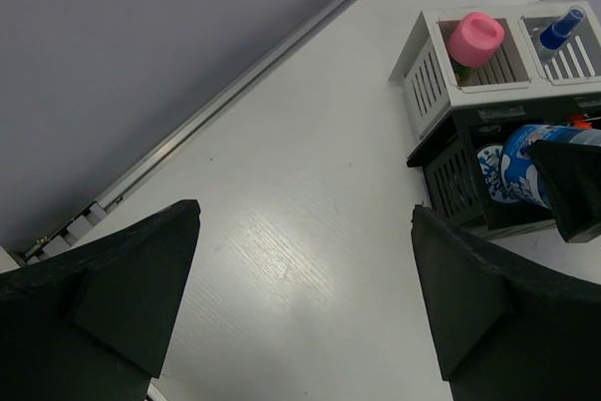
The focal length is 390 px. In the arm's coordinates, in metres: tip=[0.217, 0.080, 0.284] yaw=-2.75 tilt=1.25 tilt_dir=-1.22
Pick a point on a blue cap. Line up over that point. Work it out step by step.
Blue cap: at (556, 34)
Where the gripper would land: (279, 279)
Error right in the image ≈ 0.259 m
Error up in the image ≈ 0.225 m
Image right, in the arm's axes = (cos(yaw), sin(yaw)) = (cos(-2.75), sin(-2.75)) = (-0.924, -0.382)
Image up, in the arm's axes = (-sin(yaw), cos(yaw)) = (0.382, -0.924)
Move = error right * image right + error up * image up = 0.259 * (-0.924, -0.382) + 0.225 * (0.382, -0.924) = (-0.153, -0.307) m
Goal = tip + move = (0.217, 0.080) + (-0.153, -0.307) = (0.064, -0.227) m
Length of the move = sqrt((-0.153)^2 + (-0.307)^2) = 0.343 m
Lined up before moving (within 0.02 m)? 0.343 >= 0.02, so no
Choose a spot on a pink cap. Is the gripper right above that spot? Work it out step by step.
Pink cap: at (476, 37)
Where the gripper would land: (279, 279)
Error right in the image ≈ 0.162 m
Error up in the image ≈ 0.197 m
Image right, in the arm's axes = (cos(yaw), sin(yaw)) = (cos(-2.75), sin(-2.75)) = (-0.924, -0.382)
Image up, in the arm's axes = (-sin(yaw), cos(yaw)) = (0.382, -0.924)
Move = error right * image right + error up * image up = 0.162 * (-0.924, -0.382) + 0.197 * (0.382, -0.924) = (-0.074, -0.244) m
Goal = tip + move = (0.217, 0.080) + (-0.074, -0.244) = (0.143, -0.164) m
Length of the move = sqrt((-0.074)^2 + (-0.244)^2) = 0.255 m
Lined up (within 0.02 m)? 0.255 >= 0.02, so no
